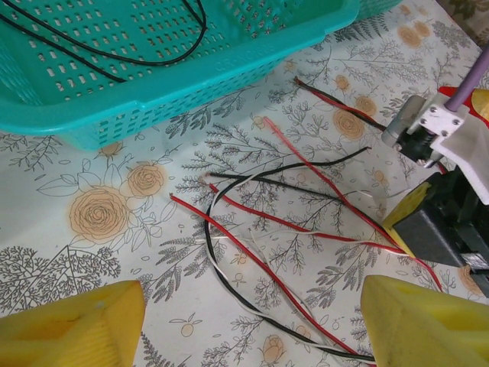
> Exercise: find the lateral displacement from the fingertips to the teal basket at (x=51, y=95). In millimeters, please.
Roughly 156 millimeters left.
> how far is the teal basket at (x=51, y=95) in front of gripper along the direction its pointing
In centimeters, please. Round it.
The teal basket at (x=51, y=95) is 17 centimeters ahead.
